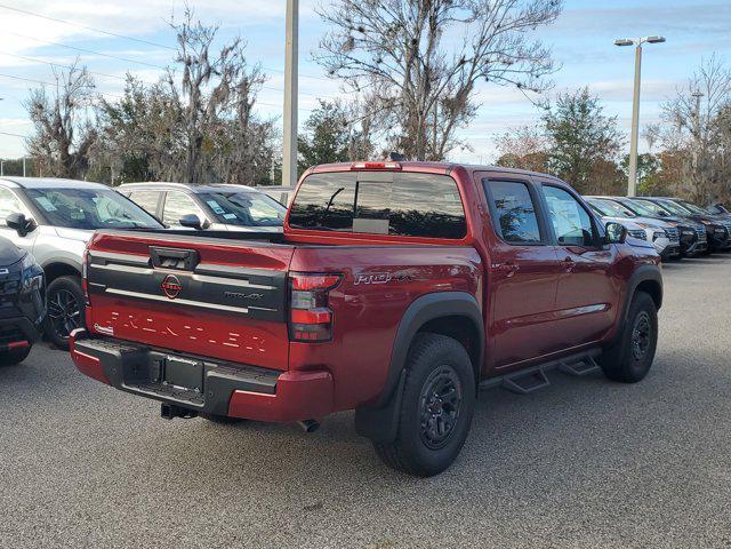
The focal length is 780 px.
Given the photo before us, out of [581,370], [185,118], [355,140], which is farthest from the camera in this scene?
[355,140]

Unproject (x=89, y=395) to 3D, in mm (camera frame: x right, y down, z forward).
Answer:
(-2185, 955, 6152)

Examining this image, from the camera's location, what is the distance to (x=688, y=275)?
16.8 meters

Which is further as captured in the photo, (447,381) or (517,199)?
(517,199)

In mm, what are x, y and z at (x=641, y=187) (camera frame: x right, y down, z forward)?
(21725, -6882, 61156)

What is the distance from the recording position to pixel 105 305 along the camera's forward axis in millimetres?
4680

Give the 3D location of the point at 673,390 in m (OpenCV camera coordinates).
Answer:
(2.68, 1.01, 6.76)

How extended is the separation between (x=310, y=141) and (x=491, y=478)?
50015mm

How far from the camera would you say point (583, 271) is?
20.0 feet

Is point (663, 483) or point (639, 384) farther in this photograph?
point (639, 384)

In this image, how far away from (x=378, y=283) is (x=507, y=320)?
1.47m

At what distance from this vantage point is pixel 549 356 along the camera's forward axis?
591cm

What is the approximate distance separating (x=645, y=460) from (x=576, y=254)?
1.73 m

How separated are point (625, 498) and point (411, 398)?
1.31 m

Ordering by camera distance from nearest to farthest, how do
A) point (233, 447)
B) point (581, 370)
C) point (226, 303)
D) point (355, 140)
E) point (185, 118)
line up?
point (226, 303)
point (233, 447)
point (581, 370)
point (185, 118)
point (355, 140)

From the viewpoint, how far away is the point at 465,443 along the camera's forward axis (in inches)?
204

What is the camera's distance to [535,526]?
396 centimetres

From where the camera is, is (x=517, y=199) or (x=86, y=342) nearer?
(x=86, y=342)

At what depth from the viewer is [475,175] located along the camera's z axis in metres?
5.20

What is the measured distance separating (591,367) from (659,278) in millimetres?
1322

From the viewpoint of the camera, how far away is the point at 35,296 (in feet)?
21.8

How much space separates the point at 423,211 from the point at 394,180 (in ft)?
1.05

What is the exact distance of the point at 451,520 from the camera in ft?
13.1
